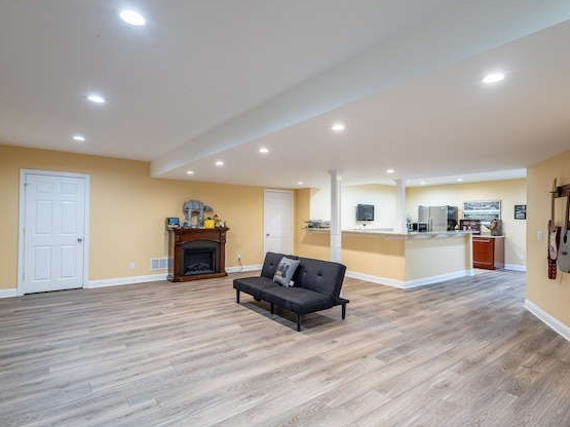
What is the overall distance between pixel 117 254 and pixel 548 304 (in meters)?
7.19

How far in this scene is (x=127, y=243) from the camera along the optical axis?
258 inches

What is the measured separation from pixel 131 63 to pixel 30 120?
2.44 metres

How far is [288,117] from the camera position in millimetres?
2920

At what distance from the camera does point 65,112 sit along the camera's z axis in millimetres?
3666

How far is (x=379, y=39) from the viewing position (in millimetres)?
2042

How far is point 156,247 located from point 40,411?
4732 mm

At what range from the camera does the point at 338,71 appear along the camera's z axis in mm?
2407

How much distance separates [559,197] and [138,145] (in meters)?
5.99

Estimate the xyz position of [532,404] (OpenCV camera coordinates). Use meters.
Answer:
(1.85, 1.43, 2.29)

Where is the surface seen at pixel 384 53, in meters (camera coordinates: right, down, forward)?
(0.65, -1.04, 2.06)

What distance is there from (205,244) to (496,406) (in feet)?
19.4

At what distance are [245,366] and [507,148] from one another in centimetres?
380

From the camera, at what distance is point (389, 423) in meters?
2.11

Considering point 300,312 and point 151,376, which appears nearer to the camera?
point 151,376

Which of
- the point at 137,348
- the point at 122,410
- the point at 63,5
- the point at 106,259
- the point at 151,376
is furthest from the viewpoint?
the point at 106,259

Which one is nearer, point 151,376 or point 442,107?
point 442,107

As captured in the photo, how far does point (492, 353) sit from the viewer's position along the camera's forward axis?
10.4 ft

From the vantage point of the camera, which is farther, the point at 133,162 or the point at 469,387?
the point at 133,162

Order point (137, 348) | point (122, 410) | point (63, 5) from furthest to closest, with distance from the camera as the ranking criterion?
point (137, 348) > point (122, 410) > point (63, 5)

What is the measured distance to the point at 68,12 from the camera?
6.23 ft

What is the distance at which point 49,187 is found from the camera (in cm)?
583

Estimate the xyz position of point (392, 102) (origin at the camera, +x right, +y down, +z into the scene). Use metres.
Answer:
(0.78, -0.81, 2.28)
